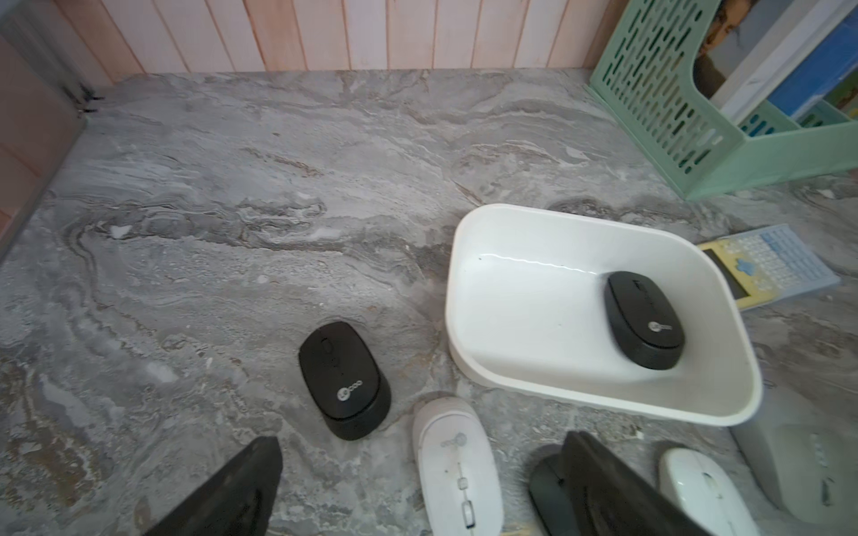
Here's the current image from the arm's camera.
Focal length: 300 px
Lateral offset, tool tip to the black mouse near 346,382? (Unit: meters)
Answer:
0.059 to the left
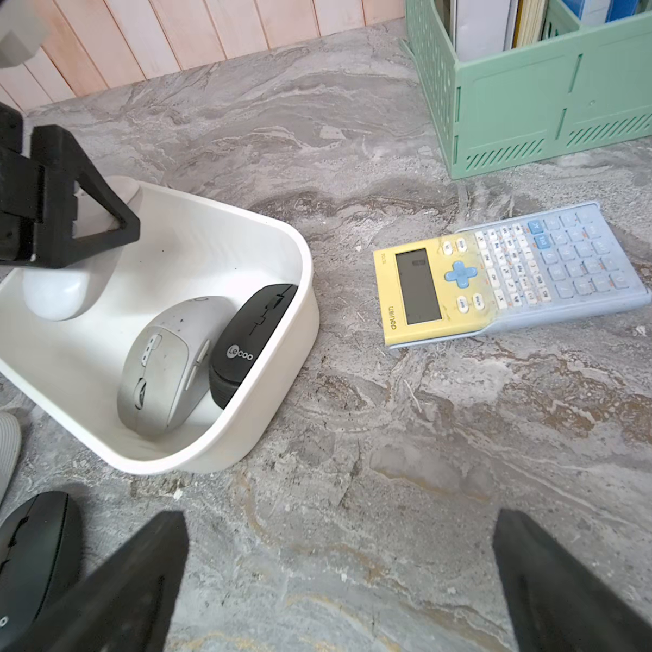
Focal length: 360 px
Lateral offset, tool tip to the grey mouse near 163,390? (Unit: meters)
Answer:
0.123 to the left
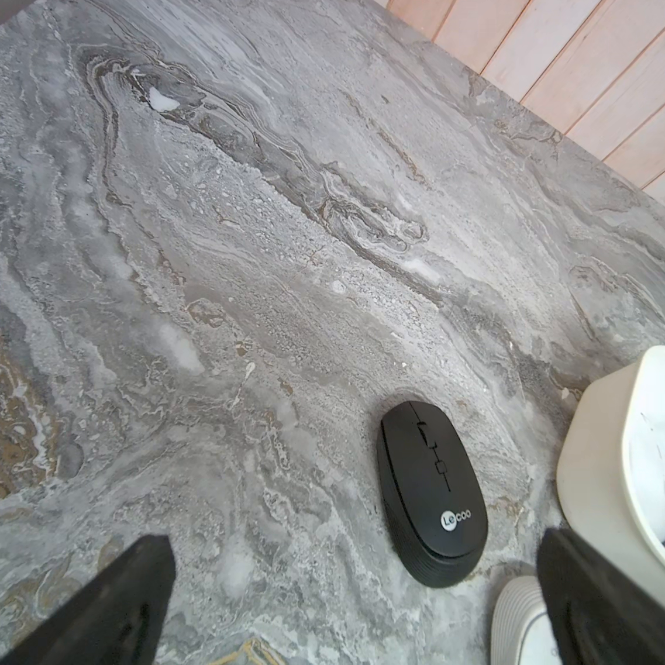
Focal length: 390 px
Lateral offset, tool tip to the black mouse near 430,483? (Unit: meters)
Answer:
0.041 to the right
